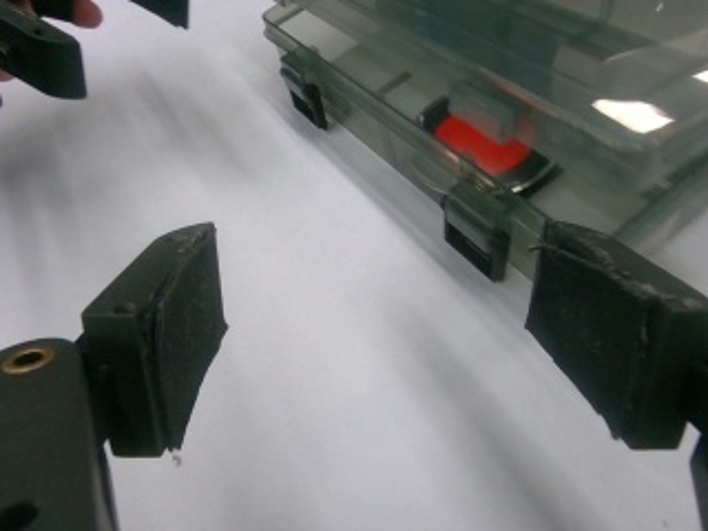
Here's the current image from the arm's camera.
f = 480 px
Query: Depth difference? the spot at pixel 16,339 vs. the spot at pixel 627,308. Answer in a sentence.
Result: Relative to the spot at pixel 627,308, the spot at pixel 16,339 is further back by 0.139 meters.
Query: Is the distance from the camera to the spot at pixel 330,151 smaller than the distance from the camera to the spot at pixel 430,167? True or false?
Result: False
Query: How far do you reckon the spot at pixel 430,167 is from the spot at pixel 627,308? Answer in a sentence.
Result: A string stretched from the spot at pixel 430,167 to the spot at pixel 627,308 would measure 0.104 meters.
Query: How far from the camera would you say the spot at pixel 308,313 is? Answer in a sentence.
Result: From the lens, the spot at pixel 308,313 is about 0.183 meters away.
